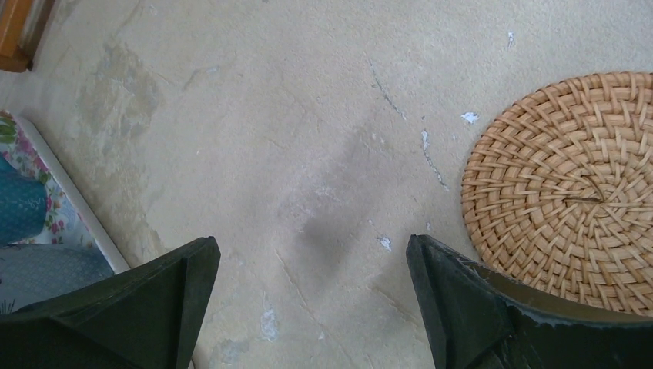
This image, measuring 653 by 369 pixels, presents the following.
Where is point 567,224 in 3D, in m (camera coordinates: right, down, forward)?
(0.094, 0.015, 0.131)

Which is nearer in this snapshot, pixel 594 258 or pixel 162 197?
pixel 594 258

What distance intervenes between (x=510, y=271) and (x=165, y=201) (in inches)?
8.28

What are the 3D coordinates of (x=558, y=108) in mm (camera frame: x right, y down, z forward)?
(91, -32, 131)

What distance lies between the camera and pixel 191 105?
0.216 m

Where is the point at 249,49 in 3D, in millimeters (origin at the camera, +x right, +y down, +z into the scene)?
(-49, -83, 197)

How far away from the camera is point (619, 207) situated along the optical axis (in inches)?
4.89

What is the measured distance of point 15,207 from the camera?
254mm

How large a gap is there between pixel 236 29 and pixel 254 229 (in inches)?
4.81

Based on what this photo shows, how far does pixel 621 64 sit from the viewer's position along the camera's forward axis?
0.415ft

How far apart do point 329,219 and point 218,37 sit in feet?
0.443

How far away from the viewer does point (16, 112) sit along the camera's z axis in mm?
301

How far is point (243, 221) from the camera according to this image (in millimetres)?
200

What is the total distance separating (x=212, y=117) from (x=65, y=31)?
177 mm

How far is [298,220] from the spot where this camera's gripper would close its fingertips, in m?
0.039

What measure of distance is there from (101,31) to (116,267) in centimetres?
18.1

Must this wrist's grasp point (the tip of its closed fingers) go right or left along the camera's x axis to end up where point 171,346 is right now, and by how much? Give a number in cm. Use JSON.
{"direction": "left", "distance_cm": 4.4}

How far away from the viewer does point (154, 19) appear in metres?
0.229

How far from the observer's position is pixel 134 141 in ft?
0.782

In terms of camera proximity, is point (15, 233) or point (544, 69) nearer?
point (544, 69)

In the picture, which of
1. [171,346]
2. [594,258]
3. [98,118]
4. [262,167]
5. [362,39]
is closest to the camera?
[171,346]

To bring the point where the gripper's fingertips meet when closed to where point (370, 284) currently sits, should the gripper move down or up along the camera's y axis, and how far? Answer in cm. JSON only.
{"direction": "down", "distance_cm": 2.5}

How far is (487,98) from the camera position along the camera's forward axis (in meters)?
0.146

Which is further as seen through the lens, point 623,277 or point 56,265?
point 56,265

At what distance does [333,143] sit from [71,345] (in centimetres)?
13.4

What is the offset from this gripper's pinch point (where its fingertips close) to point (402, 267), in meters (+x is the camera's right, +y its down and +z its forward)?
(0.042, 0.014, 0.014)

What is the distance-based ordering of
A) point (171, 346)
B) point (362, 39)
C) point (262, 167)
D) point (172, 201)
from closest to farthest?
1. point (171, 346)
2. point (362, 39)
3. point (262, 167)
4. point (172, 201)
